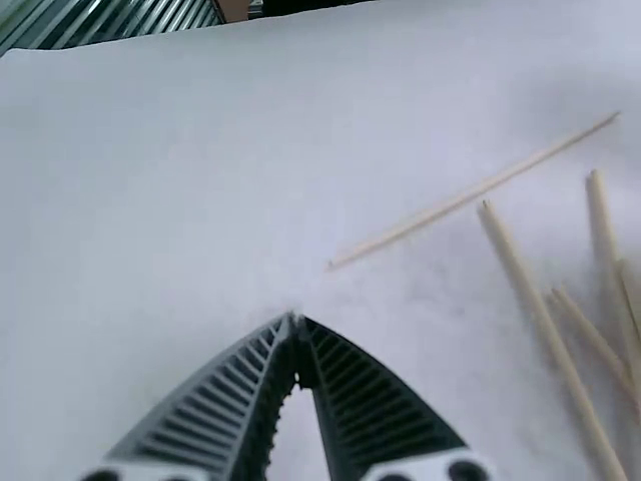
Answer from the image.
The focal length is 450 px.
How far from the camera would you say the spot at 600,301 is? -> Approximately 19.6 centimeters.
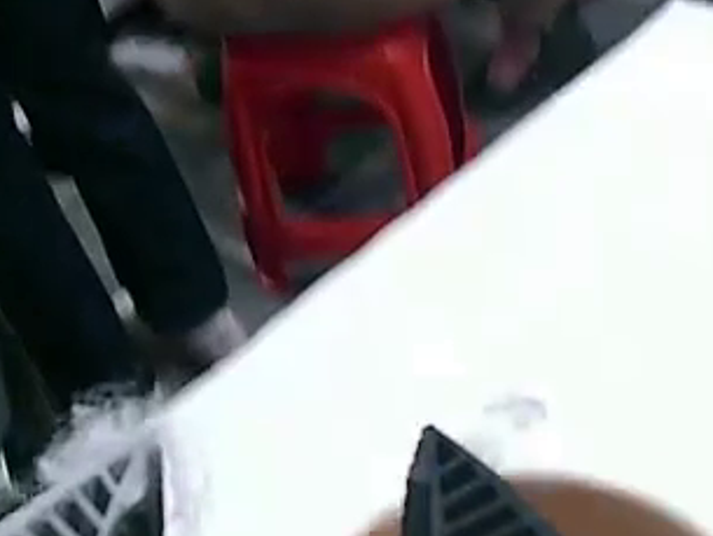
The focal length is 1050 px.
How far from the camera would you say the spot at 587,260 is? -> Approximately 50.0 centimeters.
